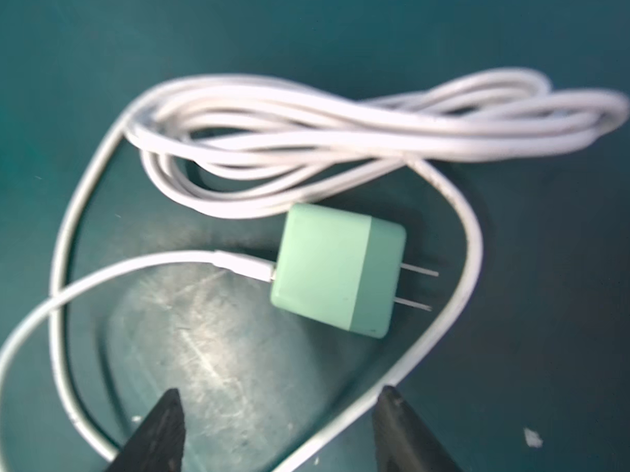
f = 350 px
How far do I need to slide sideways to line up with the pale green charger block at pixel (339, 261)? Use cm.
right: 2.0 centimeters

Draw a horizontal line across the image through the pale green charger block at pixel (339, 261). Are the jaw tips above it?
no

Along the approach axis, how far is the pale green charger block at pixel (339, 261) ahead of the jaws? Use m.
0.049 meters

